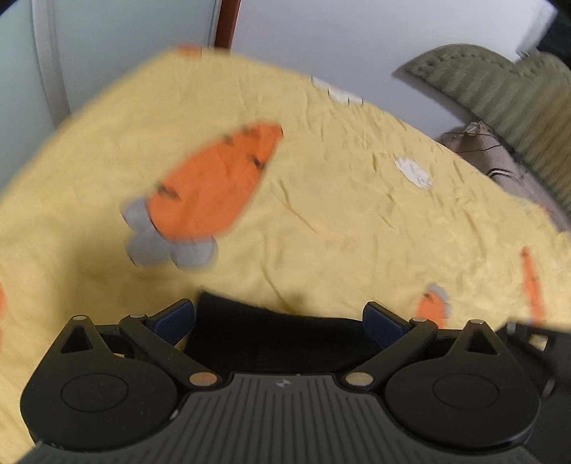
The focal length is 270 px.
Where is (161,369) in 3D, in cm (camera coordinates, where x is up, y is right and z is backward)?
(-3.7, -3.5, -6.5)

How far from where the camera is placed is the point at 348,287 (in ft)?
0.79

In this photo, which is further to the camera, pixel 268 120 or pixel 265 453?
pixel 268 120

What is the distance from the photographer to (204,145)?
277mm

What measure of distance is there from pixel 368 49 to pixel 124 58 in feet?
2.92

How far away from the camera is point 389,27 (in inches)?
28.62

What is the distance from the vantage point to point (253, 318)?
190mm

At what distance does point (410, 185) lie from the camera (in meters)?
0.35

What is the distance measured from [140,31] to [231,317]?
0.79m

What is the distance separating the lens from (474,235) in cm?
34.9

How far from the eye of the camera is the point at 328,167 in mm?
315

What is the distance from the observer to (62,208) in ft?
0.62

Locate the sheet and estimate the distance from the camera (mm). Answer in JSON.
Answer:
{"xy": [321, 213], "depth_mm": 275}

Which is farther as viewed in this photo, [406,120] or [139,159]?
[406,120]

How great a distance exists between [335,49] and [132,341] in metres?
1.18

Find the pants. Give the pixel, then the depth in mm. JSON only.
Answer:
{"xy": [285, 342], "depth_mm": 188}

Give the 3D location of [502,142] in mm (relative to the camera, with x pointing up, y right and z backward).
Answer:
(413, 939, -797)

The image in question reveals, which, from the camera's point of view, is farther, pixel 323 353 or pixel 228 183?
pixel 228 183

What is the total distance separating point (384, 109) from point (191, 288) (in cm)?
115.8

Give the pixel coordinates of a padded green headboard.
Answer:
[500, 89]
